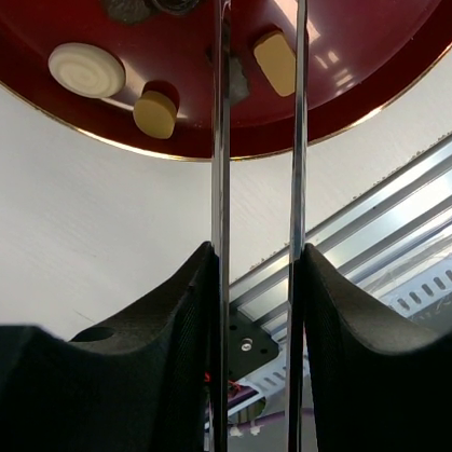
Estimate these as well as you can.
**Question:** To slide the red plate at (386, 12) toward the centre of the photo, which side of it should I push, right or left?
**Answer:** Right.

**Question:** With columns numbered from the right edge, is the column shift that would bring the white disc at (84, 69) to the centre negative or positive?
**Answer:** Negative.

